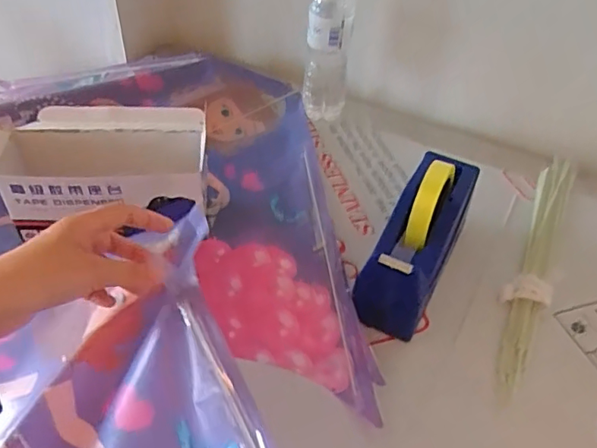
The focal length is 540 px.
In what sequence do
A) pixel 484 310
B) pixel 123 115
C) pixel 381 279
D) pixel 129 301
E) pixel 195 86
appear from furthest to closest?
pixel 195 86 > pixel 123 115 > pixel 484 310 > pixel 381 279 > pixel 129 301

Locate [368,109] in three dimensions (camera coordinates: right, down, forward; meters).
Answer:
(0.113, -0.184, 0.873)

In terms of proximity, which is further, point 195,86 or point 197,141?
point 195,86

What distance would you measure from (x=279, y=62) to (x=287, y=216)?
689 mm

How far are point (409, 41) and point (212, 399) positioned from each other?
62.3 cm

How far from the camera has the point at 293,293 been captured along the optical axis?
1.954 feet

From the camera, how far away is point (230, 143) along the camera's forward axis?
30.91 inches

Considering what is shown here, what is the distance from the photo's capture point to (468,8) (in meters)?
0.786

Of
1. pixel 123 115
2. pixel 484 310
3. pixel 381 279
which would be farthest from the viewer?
pixel 123 115

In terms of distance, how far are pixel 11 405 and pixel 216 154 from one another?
1.294 ft

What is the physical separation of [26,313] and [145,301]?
118mm

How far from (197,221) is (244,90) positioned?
0.382m

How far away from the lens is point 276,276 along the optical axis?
612 millimetres

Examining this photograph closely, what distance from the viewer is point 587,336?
1.882 ft

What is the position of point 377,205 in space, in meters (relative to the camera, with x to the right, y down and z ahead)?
(0.105, -0.025, 0.716)

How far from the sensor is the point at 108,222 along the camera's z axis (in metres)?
0.406

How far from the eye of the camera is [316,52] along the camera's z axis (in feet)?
2.511

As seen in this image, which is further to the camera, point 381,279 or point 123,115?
point 123,115

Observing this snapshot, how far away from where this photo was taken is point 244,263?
62.5 cm

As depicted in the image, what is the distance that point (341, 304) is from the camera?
56.2 cm

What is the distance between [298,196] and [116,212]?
31.9cm

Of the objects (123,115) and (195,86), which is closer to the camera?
(123,115)

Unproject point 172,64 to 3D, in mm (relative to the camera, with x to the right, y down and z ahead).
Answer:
(-199, -252, 860)
